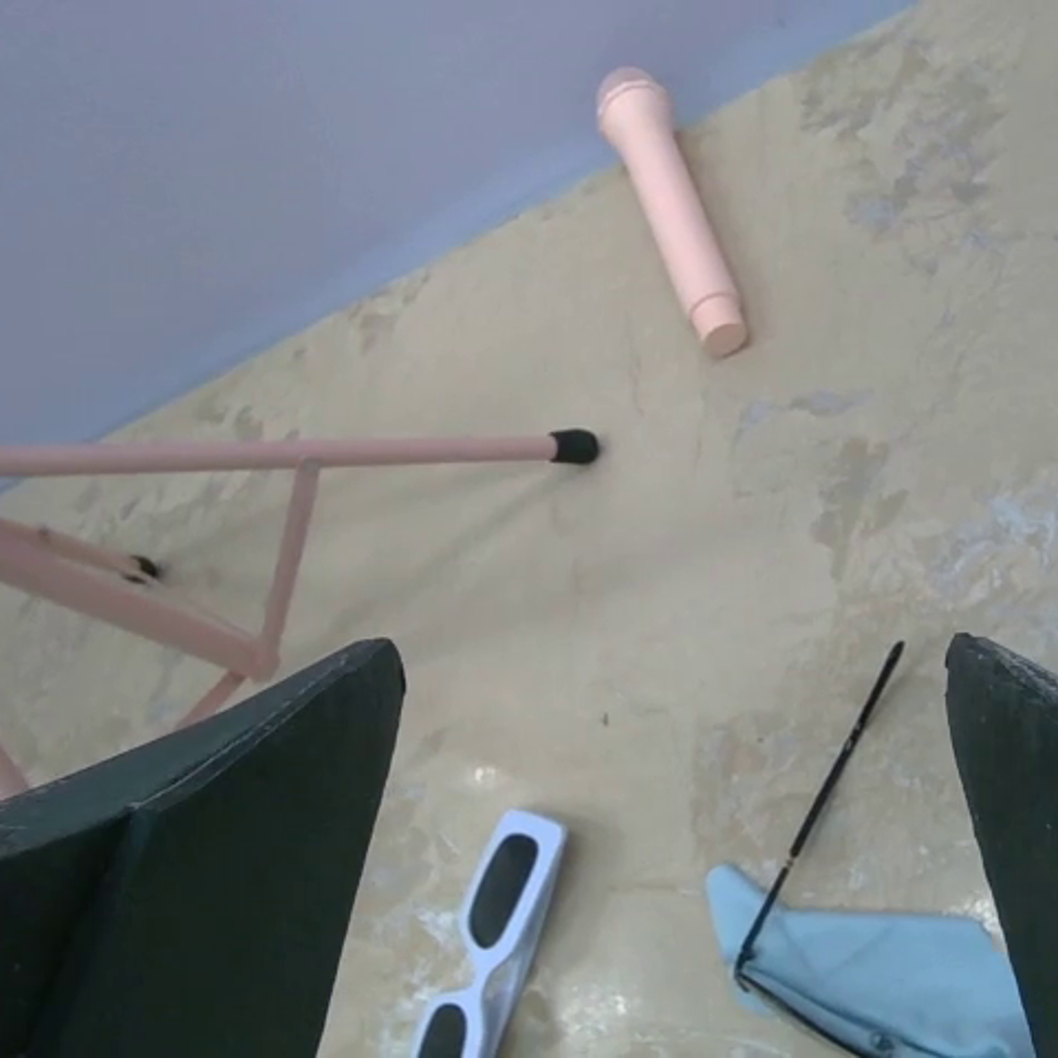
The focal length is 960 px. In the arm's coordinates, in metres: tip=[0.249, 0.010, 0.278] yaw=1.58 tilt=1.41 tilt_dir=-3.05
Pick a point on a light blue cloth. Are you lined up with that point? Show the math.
Light blue cloth: at (893, 979)
Going straight down, the gripper lands at: (1004, 964)
Error right in the picture ≈ -0.041 m
Error up in the picture ≈ -0.003 m
Picture right, in the arm's axes = (cos(yaw), sin(yaw)) = (cos(1.58), sin(1.58)) = (-0.009, 1.000)
Picture up, in the arm's axes = (-sin(yaw), cos(yaw)) = (-1.000, -0.009)
Move = error right × picture right + error up × picture up = -0.041 × (-0.009, 1.000) + (-0.003) × (-1.000, -0.009) = (0.003, -0.041) m
New position = tip + move = (0.249, 0.010) + (0.003, -0.041) = (0.252, -0.031) m
Length of the move = √(0.003² + (-0.041)²) = 0.041 m
Lined up (within 0.02 m)? 0.041 ≥ 0.02, so no
